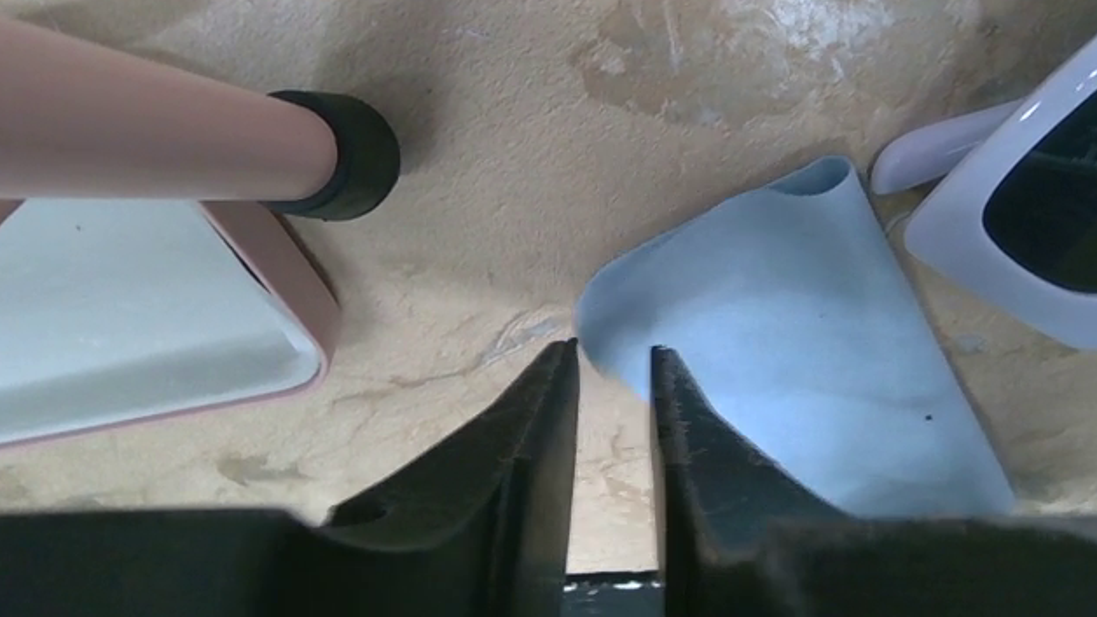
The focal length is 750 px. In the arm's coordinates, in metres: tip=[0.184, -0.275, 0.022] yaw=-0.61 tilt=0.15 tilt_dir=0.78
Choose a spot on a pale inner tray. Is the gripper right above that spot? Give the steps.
Pale inner tray: at (103, 322)
Spot straight below the gripper: (612, 313)
Error right in the image ≈ -0.109 m
Error up in the image ≈ -0.005 m
Image right, in the arm's axes = (cos(yaw), sin(yaw)) = (cos(-0.61), sin(-0.61)) = (0.820, -0.573)
Image up, in the arm's axes = (-sin(yaw), cos(yaw)) = (0.573, 0.820)
Move = error right × image right + error up × image up = -0.109 × (0.820, -0.573) + (-0.005) × (0.573, 0.820) = (-0.092, 0.058) m
Target = tip + move = (0.184, -0.275) + (-0.092, 0.058) = (0.092, -0.217) m
Distance to move = √((-0.092)² + 0.058²) = 0.109 m
Lined up (within 0.02 m)? 0.109 ≥ 0.02, so no
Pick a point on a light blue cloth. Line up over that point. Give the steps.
Light blue cloth: at (767, 287)
Spot straight below the gripper: (612, 313)
Error right in the image ≈ 0.031 m
Error up in the image ≈ 0.010 m
Image right, in the arm's axes = (cos(yaw), sin(yaw)) = (cos(-0.61), sin(-0.61)) = (0.820, -0.573)
Image up, in the arm's axes = (-sin(yaw), cos(yaw)) = (0.573, 0.820)
Move = error right × image right + error up × image up = 0.031 × (0.820, -0.573) + 0.010 × (0.573, 0.820) = (0.031, -0.010) m
Target = tip + move = (0.184, -0.275) + (0.031, -0.010) = (0.215, -0.285) m
Distance to move = √(0.031² + (-0.010)²) = 0.033 m
Lined up before moving (within 0.02 m)? 0.033 ≥ 0.02, so no
